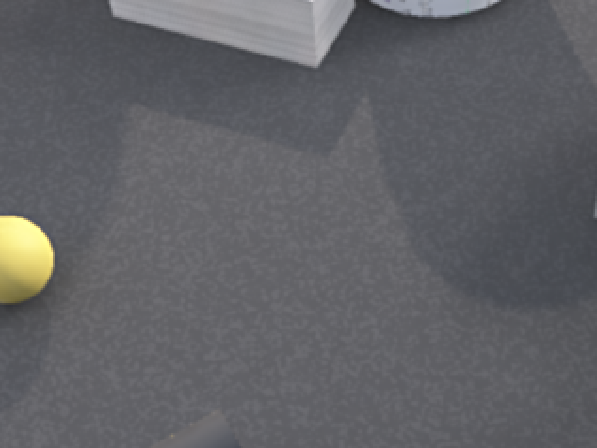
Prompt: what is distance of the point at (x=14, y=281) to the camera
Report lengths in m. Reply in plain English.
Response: About 0.541 metres.

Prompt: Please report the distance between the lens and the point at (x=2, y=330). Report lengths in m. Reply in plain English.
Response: I'd say 0.553 metres.

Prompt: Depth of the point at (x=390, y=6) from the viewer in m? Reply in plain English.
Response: Estimated at 0.655 metres.

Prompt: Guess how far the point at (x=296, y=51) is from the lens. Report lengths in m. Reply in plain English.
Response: Close to 0.639 metres.

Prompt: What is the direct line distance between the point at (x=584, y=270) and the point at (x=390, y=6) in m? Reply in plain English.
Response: Roughly 0.169 metres in a straight line.

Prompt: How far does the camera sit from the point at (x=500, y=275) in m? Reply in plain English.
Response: About 0.555 metres from the camera.

